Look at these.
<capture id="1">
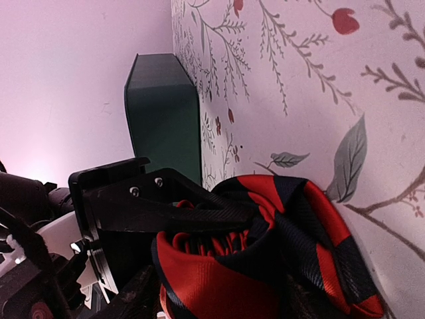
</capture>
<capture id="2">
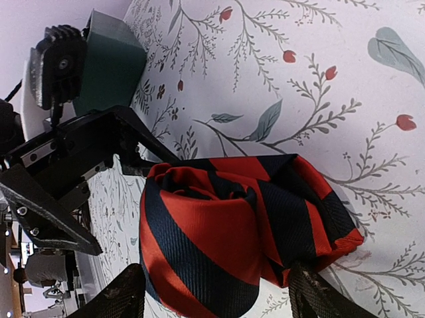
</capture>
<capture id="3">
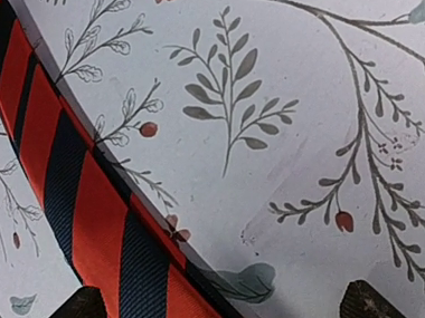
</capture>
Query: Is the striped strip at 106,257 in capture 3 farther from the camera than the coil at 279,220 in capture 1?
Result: Yes.
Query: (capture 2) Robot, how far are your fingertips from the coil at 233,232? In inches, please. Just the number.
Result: 1.3
